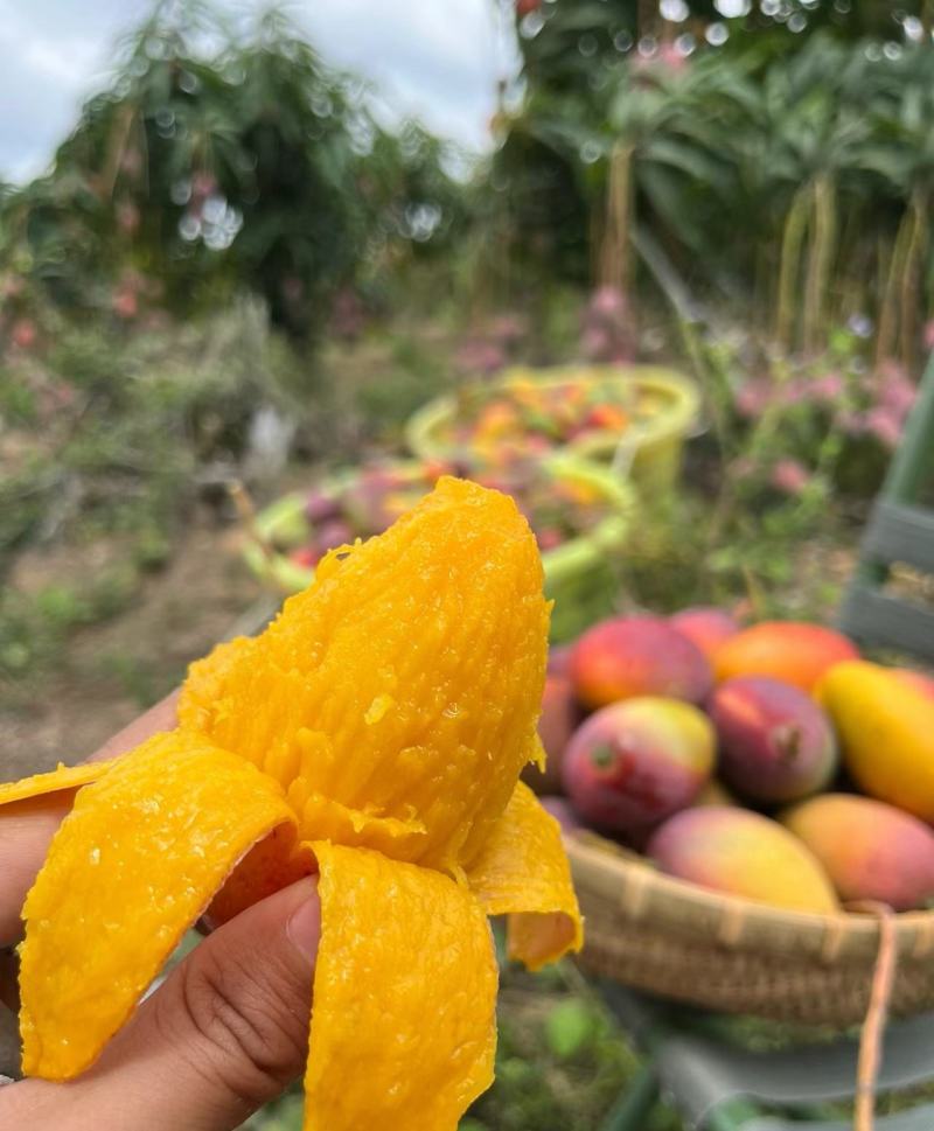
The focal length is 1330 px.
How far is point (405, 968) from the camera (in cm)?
46.4
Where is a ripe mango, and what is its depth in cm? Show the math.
Pixel: (741, 857)
Edges: (657, 831), (833, 889)
Span in the image = √((833 − 657)² + (889 − 831)²) = 185 px
Real span ≈ 8.8 cm
Depth = focal length × real span / span in the image = 1330 × 8.8 / 185 = 63.3 cm
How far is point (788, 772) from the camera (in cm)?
66.3
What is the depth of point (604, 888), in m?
0.620
